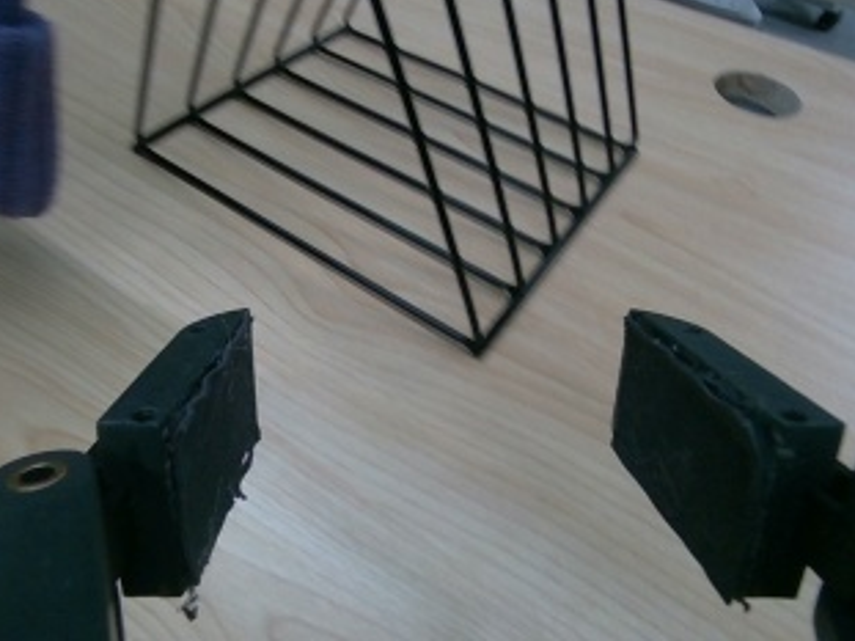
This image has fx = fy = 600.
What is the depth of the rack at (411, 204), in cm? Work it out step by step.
Actual size ≈ 22.0 cm
Opposite edges: (163, 167), (625, 167)
Size in pixels = 625 - 163 = 462 px
Depth = focal length · actual size / size in pixels = 600 · 22.0 / 462 = 28.6 cm
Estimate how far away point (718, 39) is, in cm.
39.0
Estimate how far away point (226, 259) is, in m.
0.243
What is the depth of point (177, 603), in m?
0.163
